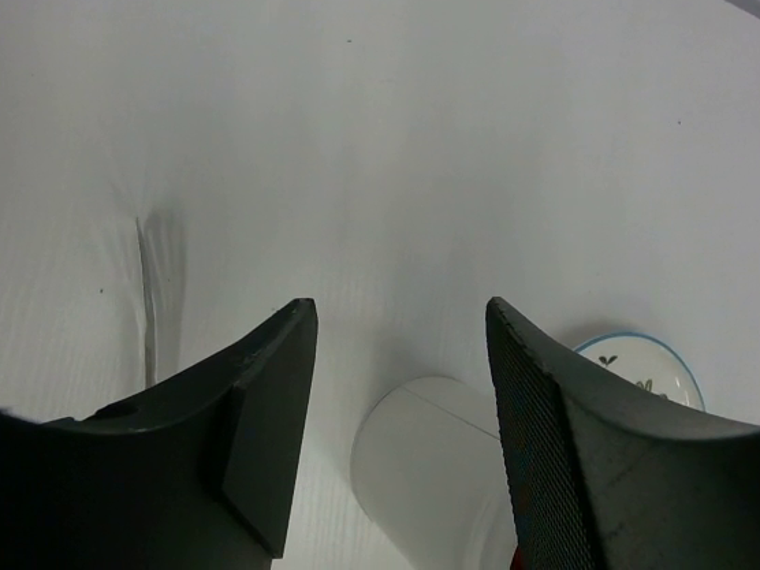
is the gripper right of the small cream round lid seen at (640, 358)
no
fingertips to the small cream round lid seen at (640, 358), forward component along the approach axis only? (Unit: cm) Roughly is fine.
12
